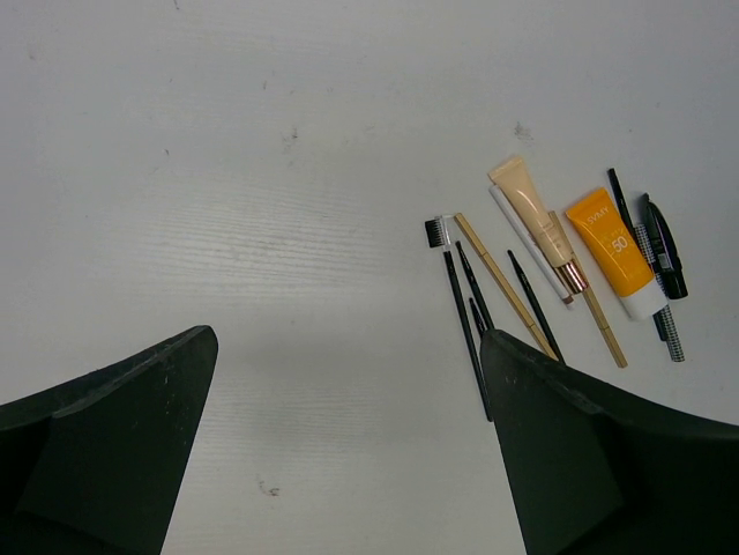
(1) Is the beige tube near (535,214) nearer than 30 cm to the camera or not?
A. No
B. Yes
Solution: A
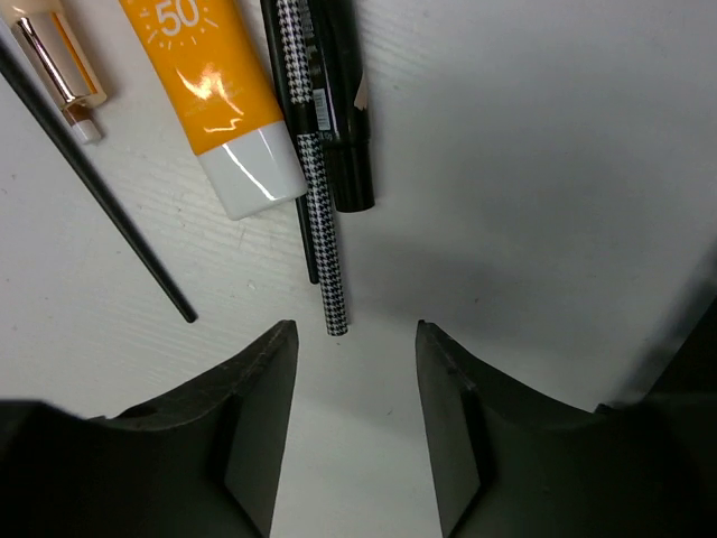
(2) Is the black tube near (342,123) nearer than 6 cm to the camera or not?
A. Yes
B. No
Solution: B
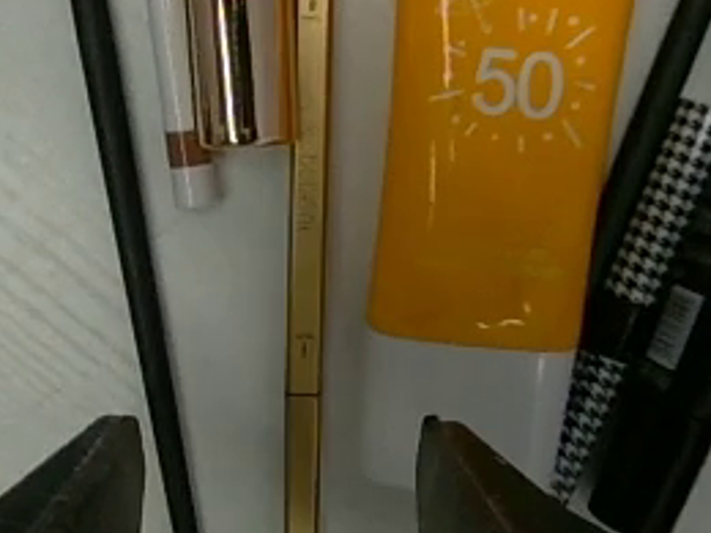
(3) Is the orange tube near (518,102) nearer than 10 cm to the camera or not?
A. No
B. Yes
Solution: A
